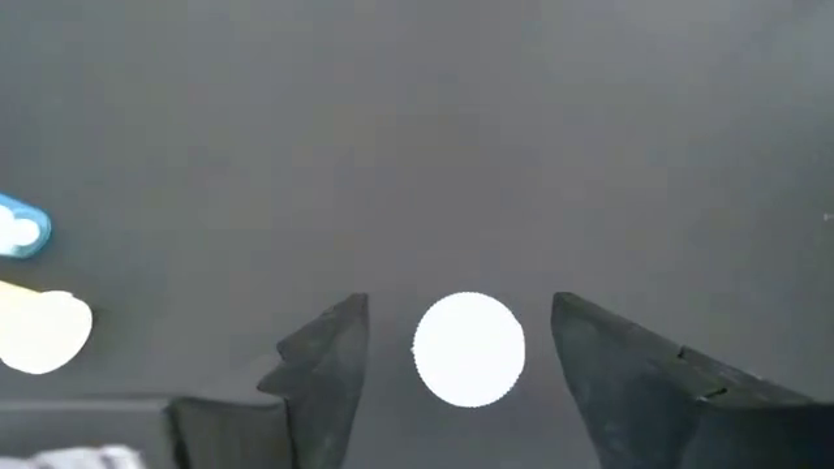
the upright white-capped medicine bottle seen at (471, 348) offset left or right (cm) = right 0.1
